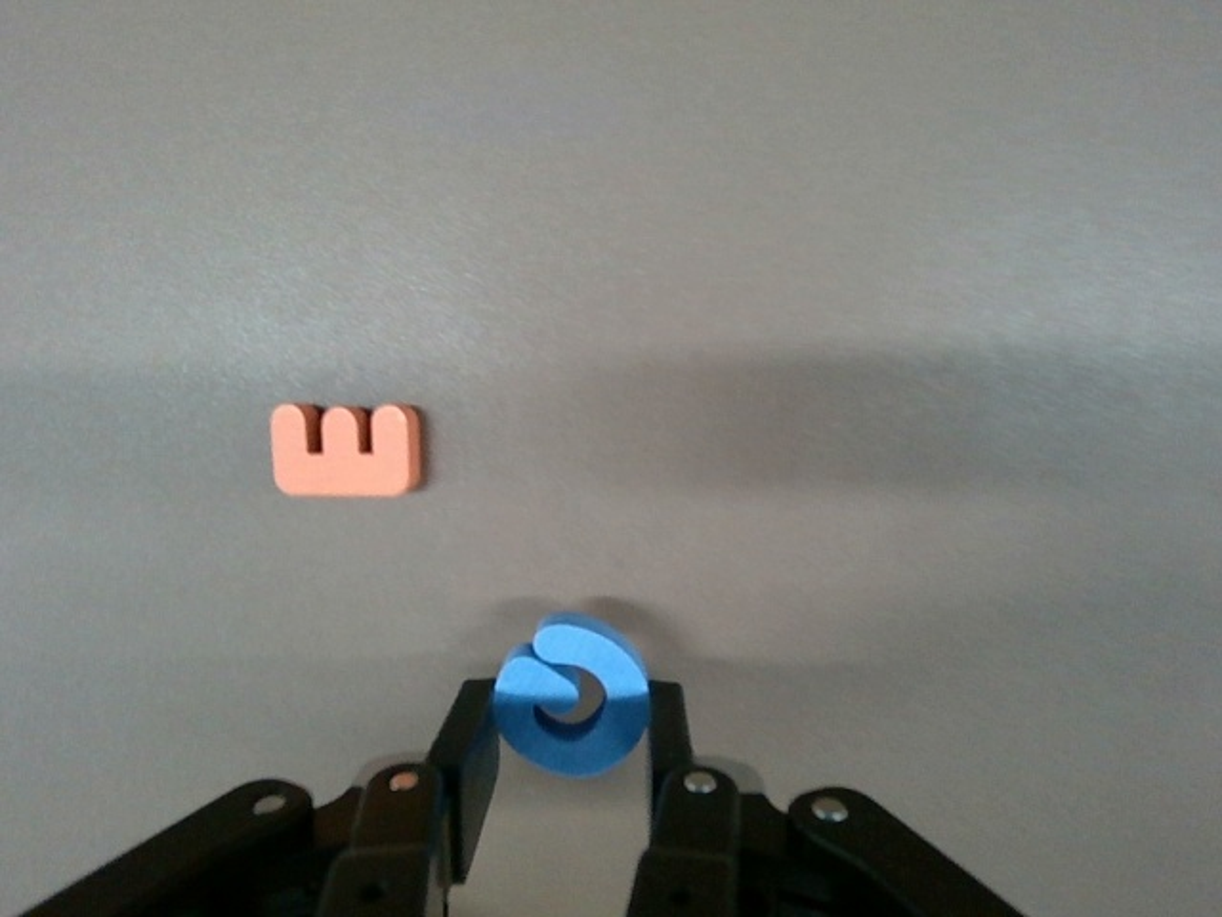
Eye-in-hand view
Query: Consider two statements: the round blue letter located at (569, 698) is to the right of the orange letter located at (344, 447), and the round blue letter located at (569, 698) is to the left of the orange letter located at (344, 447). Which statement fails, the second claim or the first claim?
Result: the second claim
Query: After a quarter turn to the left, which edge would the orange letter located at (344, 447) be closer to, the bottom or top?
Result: bottom
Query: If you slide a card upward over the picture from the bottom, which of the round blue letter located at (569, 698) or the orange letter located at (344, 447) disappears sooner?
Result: the round blue letter
